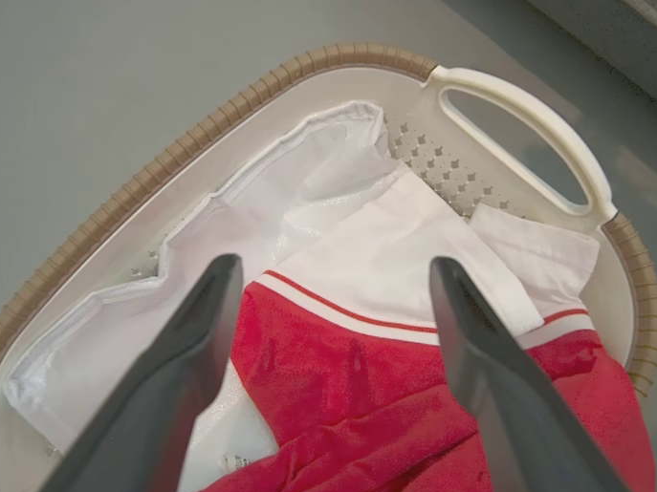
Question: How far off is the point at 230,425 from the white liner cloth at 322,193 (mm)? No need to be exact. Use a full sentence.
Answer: The 3D distance between the white liner cloth at 322,193 and the point at 230,425 comes to 160 millimetres.

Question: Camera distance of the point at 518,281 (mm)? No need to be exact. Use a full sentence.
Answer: Measured from the camera, the point at 518,281 is 257 millimetres away.

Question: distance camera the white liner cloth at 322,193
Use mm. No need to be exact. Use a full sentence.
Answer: The distance from the camera to the white liner cloth at 322,193 is 314 millimetres.

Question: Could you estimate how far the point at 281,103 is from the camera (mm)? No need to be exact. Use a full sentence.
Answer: From the viewpoint of this photo, the point at 281,103 is 246 millimetres away.

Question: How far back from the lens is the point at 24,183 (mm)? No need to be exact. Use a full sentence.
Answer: Along the camera's viewing axis, the point at 24,183 is 365 millimetres out.

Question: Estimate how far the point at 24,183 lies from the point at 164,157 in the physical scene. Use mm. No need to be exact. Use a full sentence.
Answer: The point at 164,157 and the point at 24,183 sit about 220 millimetres from each other.

